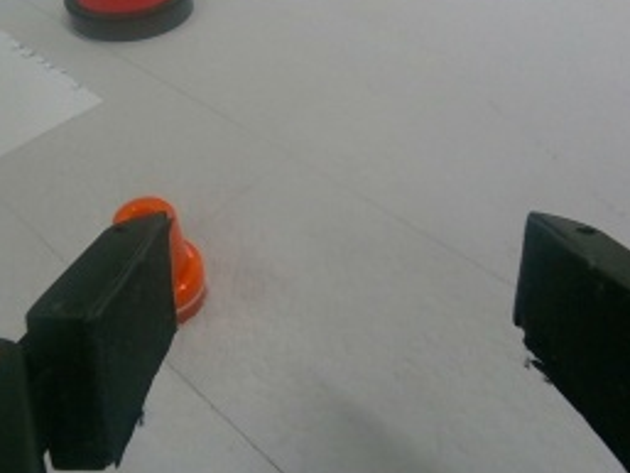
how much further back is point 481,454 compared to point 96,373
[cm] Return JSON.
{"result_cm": 7.6}
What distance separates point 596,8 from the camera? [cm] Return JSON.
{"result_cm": 30.1}
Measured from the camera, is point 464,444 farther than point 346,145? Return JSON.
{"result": false}
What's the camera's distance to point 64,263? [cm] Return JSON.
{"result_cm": 18.1}
